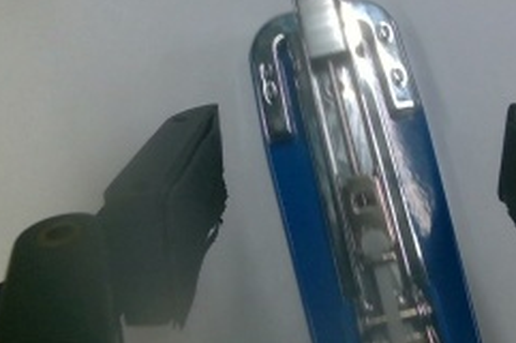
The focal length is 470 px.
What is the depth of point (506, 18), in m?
0.177
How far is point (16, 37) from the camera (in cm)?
19.9
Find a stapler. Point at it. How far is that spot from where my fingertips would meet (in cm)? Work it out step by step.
Where the fingertips would meet: pixel (357, 134), depth ≈ 11.2 cm
Stapler: pixel (350, 172), depth ≈ 13.6 cm
Ahead = object depth - fingertip depth = 13.6 - 11.2 = 2.4 cm
Right of the fingertips ≈ 0.0 cm
Down from the fingertips ≈ 1.3 cm
Straight-line distance = √(ahead² + right² + down²) = √(2.4² + 0.0² + 1.3²) = 2.7 cm
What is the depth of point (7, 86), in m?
0.190
